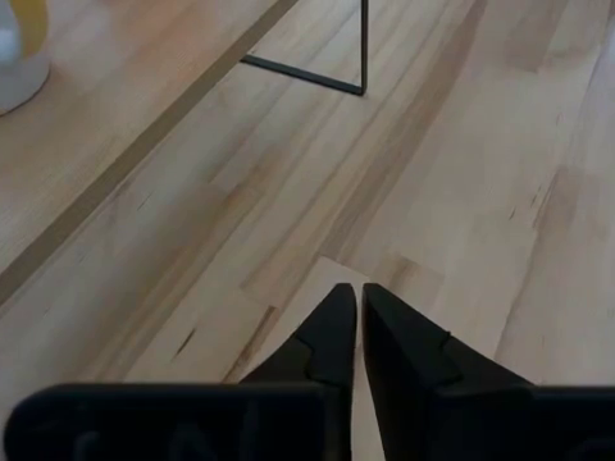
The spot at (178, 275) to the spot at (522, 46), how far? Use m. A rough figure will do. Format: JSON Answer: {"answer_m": 0.40}
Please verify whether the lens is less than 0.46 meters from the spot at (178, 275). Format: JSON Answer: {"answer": true}
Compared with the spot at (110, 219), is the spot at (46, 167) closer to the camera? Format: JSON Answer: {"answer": true}
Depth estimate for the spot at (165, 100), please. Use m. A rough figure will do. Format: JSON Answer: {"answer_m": 0.19}
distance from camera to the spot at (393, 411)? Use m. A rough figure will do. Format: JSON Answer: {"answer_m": 0.08}
